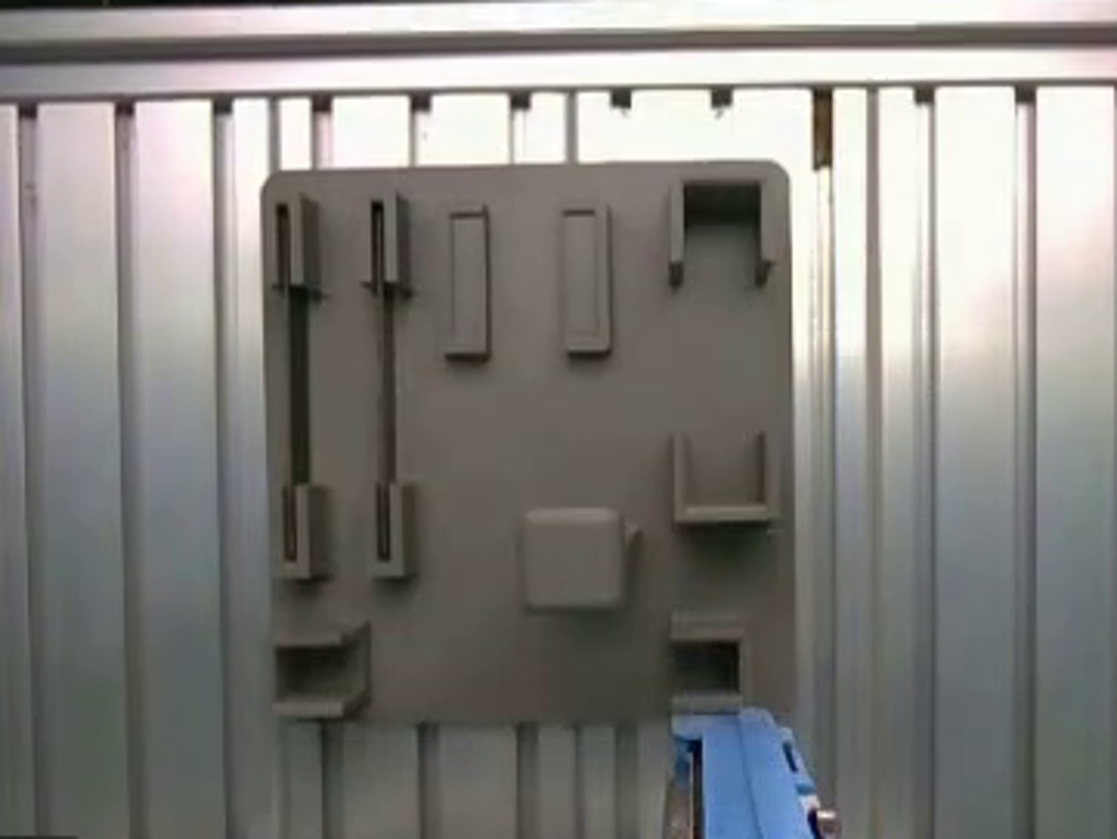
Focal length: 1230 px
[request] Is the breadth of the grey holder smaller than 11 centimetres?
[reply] no
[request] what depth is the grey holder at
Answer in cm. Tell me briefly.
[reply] I'd estimate 47.6 centimetres.
